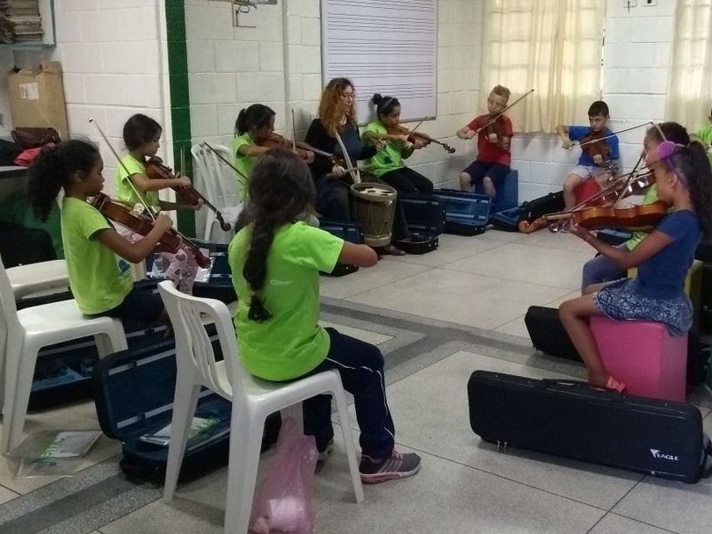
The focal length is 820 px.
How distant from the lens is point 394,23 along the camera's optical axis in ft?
20.4

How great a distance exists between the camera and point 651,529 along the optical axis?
2252mm

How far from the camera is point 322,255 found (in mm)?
2161

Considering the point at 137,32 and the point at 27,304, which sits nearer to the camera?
the point at 27,304

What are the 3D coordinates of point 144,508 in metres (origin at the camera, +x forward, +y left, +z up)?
(2.42, 0.61, -0.70)

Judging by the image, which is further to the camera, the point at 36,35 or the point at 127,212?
the point at 36,35

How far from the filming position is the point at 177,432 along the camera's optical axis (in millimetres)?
2410

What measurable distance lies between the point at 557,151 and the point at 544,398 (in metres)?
4.32

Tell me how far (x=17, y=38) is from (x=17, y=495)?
3.29m

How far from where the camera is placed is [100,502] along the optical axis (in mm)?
2453

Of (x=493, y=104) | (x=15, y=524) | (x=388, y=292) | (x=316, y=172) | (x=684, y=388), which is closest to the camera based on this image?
(x=15, y=524)

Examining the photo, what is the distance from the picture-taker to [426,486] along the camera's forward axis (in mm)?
2512

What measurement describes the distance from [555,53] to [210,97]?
2888 millimetres

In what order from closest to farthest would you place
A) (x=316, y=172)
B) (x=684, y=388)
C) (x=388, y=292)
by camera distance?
(x=684, y=388)
(x=388, y=292)
(x=316, y=172)

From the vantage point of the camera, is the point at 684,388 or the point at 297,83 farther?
the point at 297,83

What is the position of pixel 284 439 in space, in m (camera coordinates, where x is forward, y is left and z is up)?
(2.37, 0.20, -0.49)

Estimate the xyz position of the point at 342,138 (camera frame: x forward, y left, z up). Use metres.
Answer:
(5.47, 0.09, 0.86)

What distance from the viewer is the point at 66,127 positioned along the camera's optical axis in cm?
507

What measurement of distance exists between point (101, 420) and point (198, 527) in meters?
0.56

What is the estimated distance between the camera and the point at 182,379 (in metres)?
2.39

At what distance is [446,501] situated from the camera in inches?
95.3

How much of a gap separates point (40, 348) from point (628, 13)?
4.91 meters

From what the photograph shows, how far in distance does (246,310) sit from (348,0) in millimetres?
4005
